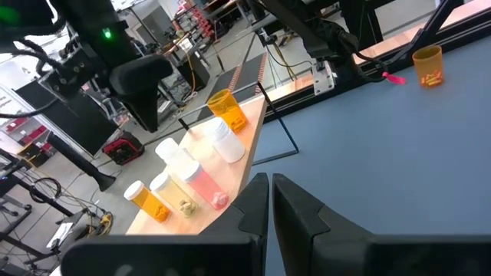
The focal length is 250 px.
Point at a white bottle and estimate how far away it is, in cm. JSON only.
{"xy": [227, 145], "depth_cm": 33.8}
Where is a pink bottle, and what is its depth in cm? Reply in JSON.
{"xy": [193, 175], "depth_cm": 26.5}
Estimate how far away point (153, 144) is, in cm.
351.5
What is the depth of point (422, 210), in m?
0.32
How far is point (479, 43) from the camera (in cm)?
47.4
